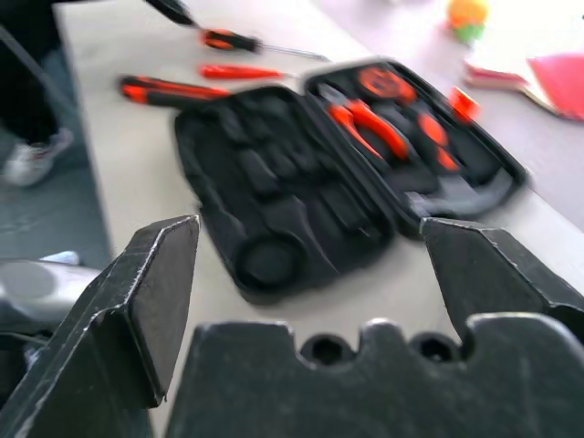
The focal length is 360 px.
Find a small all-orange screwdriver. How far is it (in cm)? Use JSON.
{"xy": [210, 70], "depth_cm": 45.1}
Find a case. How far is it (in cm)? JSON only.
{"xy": [301, 209], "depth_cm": 30.8}
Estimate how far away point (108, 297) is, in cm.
6.0
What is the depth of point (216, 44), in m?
0.49
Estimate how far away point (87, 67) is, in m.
0.48
